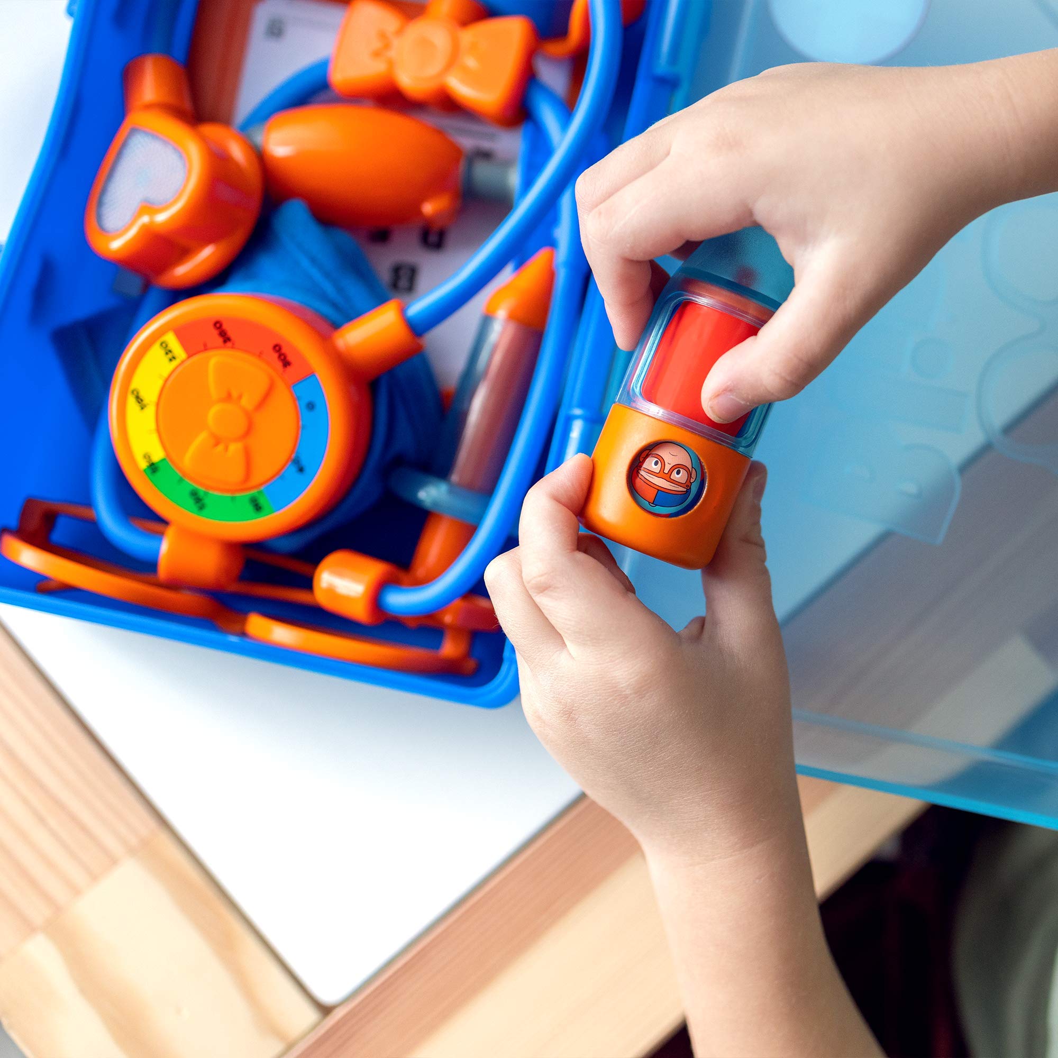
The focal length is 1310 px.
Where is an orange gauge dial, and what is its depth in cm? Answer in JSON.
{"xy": [237, 417], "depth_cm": 34.9}
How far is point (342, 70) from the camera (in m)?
0.38
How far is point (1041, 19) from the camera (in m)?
0.34
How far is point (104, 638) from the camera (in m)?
0.37
